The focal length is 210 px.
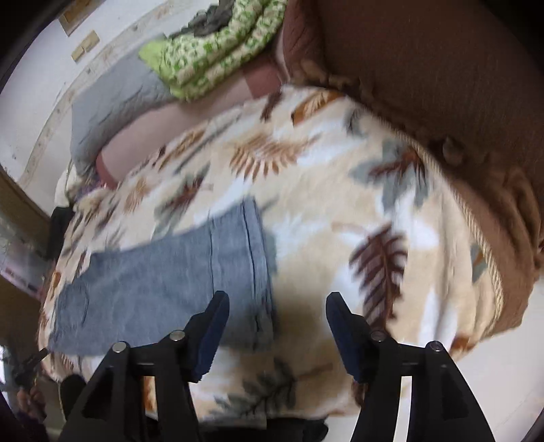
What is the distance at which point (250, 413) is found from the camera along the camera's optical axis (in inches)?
5.76

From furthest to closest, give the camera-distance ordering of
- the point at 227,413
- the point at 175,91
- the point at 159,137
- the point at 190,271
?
the point at 159,137
the point at 175,91
the point at 190,271
the point at 227,413

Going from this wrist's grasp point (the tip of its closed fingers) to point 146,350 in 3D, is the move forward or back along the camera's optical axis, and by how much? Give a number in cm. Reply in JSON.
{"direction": "back", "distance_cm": 6.5}

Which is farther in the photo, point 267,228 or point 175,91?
point 175,91

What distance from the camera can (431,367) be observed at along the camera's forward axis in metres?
0.05

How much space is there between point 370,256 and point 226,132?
43.8cm

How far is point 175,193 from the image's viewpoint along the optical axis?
0.39 m

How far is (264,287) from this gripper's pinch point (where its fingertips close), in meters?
0.08

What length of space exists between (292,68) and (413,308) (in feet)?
2.24

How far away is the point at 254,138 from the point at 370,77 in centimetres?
29.5

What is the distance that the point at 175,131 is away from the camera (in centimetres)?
57.2

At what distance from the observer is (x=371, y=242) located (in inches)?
7.57

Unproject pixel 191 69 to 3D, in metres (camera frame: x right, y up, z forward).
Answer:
(-0.220, 0.443, 0.375)

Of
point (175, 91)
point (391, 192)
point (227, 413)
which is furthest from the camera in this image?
point (175, 91)

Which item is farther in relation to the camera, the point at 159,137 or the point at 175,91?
the point at 159,137

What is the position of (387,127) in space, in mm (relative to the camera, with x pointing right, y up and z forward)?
(188, 190, 279)

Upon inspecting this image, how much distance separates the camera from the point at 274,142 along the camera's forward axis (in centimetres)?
35.4

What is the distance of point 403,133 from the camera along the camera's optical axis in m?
0.26

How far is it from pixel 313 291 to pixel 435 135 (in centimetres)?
28.7

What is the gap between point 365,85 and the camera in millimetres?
316

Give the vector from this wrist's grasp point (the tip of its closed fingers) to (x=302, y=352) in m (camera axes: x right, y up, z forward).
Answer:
(0.023, -0.063, 0.036)

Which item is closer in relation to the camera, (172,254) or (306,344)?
(306,344)

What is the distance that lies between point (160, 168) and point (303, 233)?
1.622ft

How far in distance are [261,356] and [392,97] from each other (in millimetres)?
461

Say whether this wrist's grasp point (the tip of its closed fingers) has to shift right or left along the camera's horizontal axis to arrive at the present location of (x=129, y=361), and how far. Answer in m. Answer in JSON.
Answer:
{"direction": "left", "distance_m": 0.056}

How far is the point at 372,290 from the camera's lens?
0.17 metres

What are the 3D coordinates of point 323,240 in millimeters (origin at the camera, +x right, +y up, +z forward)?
(50, -1, 214)
